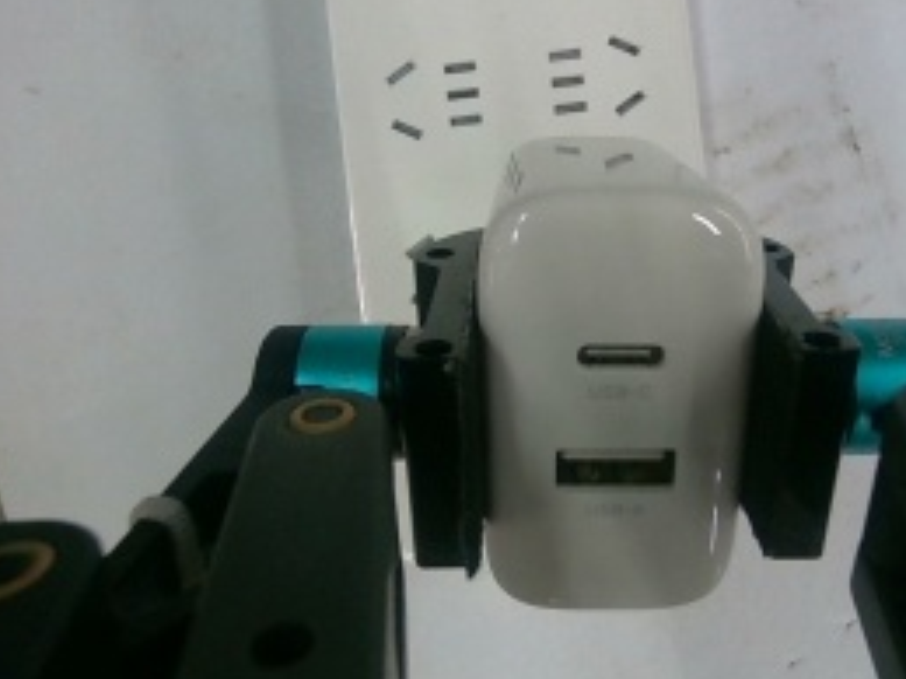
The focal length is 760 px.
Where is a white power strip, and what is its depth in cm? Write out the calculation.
Pixel: (512, 19)
Opposite edges: (342, 121), (694, 84)
Span in the image = √((694 − 342)² + (121 − 84)²) = 354 px
Actual span ≈ 8.4 cm
Distance from the camera = focal length × actual span / span in the image = 760 × 8.4 / 354 = 18.0 cm
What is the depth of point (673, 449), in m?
0.092
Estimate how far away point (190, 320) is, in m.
0.215
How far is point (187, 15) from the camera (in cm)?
21.3
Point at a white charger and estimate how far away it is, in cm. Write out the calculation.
Pixel: (620, 257)
Opposite edges: (487, 372), (746, 372)
Span in the image = 746 − 487 = 259 px
Actual span ≈ 3.1 cm
Distance from the camera = focal length × actual span / span in the image = 760 × 3.1 / 259 = 9.1 cm
